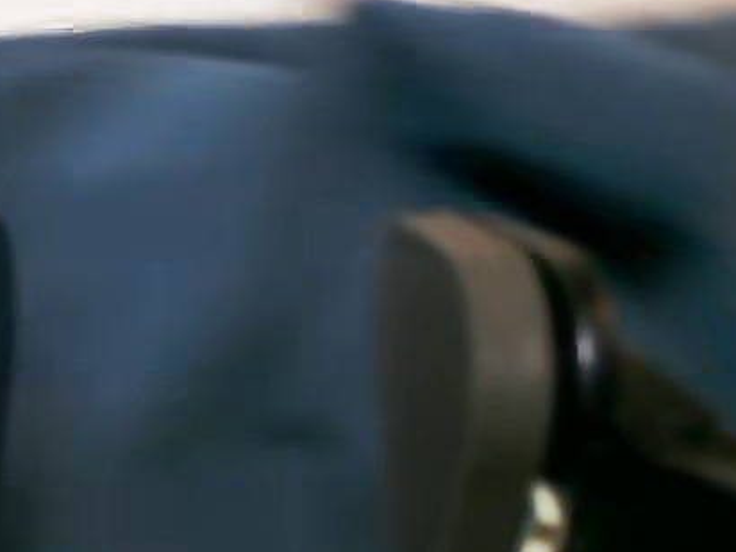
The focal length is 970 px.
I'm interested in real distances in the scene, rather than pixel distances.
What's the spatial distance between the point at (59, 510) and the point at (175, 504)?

about 22 millimetres

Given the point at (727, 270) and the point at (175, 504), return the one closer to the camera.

the point at (175, 504)

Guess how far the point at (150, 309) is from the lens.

about 177 millimetres

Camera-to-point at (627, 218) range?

about 255 millimetres

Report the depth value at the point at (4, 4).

about 181 millimetres

